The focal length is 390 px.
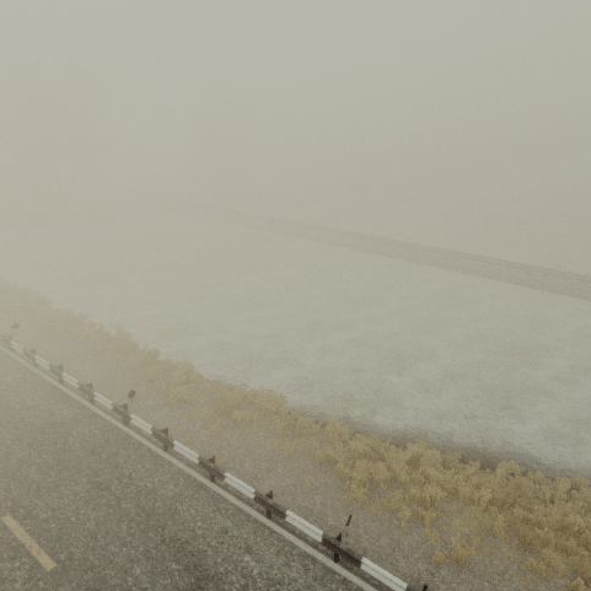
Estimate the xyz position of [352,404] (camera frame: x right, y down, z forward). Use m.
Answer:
(2.33, 4.35, 16.28)

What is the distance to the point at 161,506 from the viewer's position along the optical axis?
11.0 metres

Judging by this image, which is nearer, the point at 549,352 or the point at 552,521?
the point at 552,521

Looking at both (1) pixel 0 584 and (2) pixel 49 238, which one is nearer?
(1) pixel 0 584

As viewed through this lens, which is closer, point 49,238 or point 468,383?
point 468,383

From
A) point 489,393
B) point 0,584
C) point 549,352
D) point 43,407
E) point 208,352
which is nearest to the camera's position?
point 0,584

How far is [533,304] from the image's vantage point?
94.4ft

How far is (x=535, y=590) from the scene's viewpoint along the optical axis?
948cm

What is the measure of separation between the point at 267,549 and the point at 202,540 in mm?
1591

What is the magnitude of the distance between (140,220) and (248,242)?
50.3 feet

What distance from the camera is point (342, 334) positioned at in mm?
22603

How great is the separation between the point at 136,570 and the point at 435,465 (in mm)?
8892

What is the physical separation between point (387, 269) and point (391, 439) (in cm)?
2340

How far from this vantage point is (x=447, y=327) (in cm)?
2416

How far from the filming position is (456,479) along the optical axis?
12233 mm

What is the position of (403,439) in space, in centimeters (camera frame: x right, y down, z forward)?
(389, 505, 1435)

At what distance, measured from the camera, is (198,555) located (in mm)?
9765

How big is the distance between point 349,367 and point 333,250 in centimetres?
2332

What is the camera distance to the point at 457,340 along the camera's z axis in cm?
2243

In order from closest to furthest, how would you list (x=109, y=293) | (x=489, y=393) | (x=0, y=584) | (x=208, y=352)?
(x=0, y=584)
(x=489, y=393)
(x=208, y=352)
(x=109, y=293)

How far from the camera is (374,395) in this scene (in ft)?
56.0
